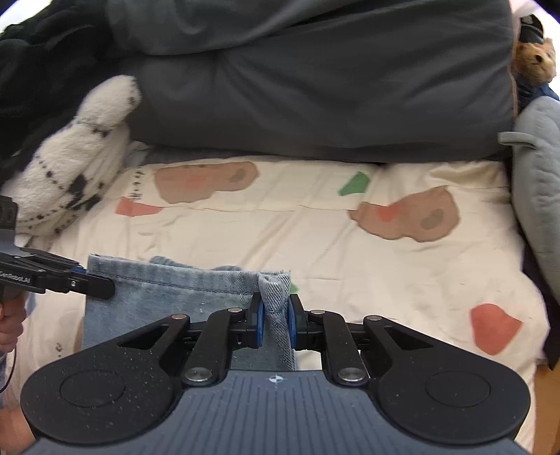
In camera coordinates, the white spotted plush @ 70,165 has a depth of 13.2 inches.
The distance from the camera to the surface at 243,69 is 13.2 inches.
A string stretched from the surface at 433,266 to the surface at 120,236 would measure 18.7 inches.
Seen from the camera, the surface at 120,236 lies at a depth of 15.3 inches.
